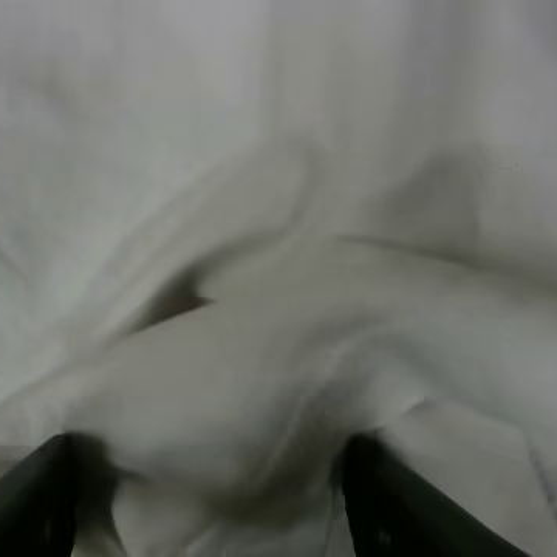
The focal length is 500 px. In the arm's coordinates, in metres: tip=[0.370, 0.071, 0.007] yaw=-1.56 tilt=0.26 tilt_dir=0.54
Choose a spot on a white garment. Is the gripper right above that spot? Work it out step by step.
White garment: at (14, 160)
Going straight down, the gripper lands at: (231, 417)
Gap right in the picture ≈ -0.047 m
Gap up in the picture ≈ 0.057 m
Picture right, in the arm's axes = (cos(yaw), sin(yaw)) = (cos(-1.56), sin(-1.56)) = (0.011, -1.000)
Picture up, in the arm's axes = (-sin(yaw), cos(yaw)) = (1.000, 0.011)
Move = gap right * picture right + gap up * picture up = -0.047 * (0.011, -1.000) + 0.057 * (1.000, 0.011) = (0.056, 0.048) m
Goal = tip + move = (0.370, 0.071) + (0.056, 0.048) = (0.426, 0.119) m
Distance to move = sqrt(0.056^2 + 0.048^2) = 0.074 m
Lined up (within 0.02 m)? 0.074 >= 0.02, so no
